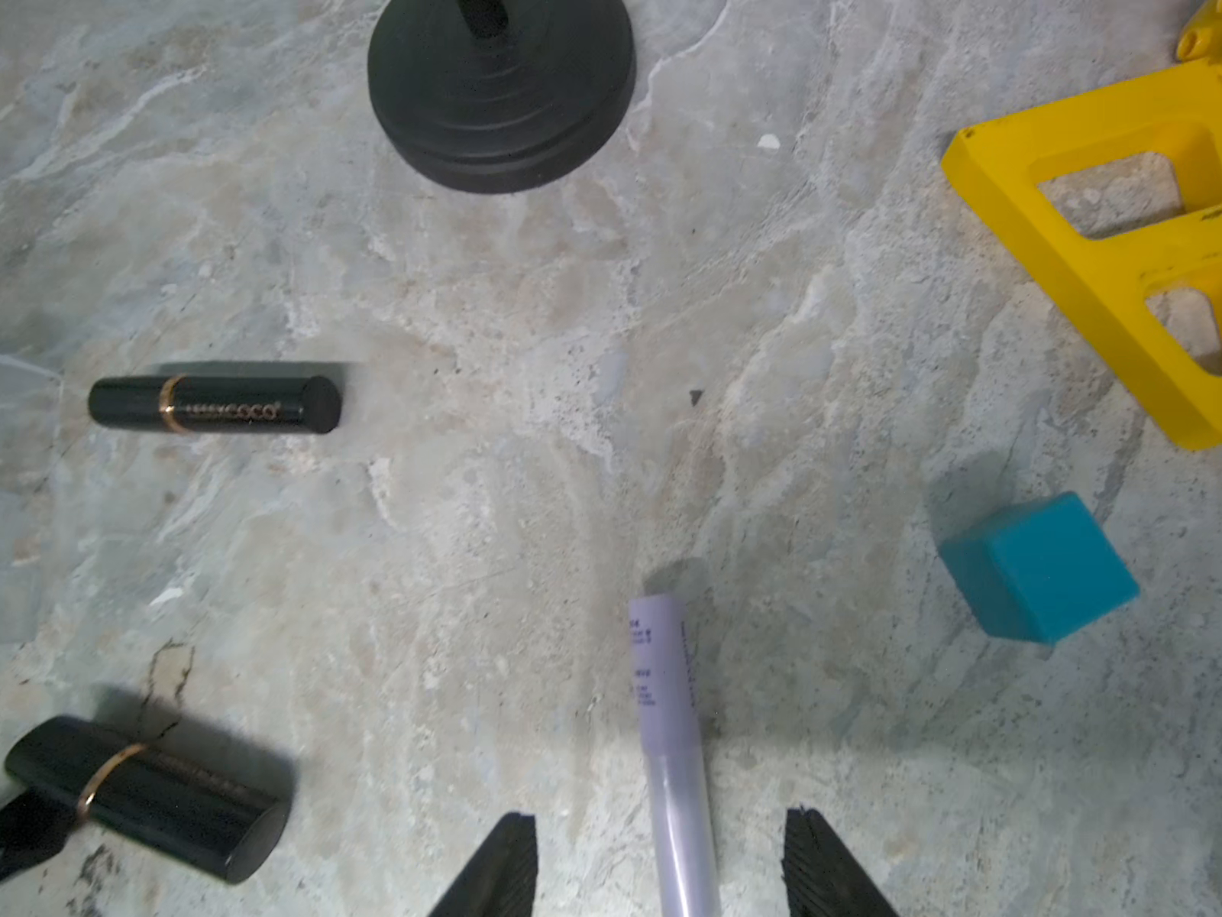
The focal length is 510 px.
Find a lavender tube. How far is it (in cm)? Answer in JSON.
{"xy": [667, 714], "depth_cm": 15.2}
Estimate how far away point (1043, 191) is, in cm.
17.0
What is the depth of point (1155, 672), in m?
0.15
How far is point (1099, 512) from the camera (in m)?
0.16
